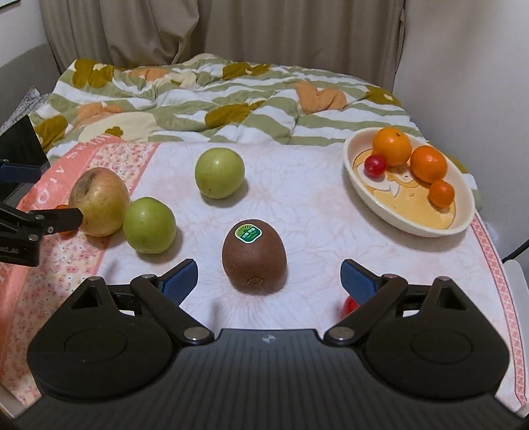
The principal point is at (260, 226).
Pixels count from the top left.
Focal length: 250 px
Give me the signed offset of the brown kiwi from the camera along each of the axes x right, y down, z forward, in cm.
(-1.1, 3.9, 18.4)
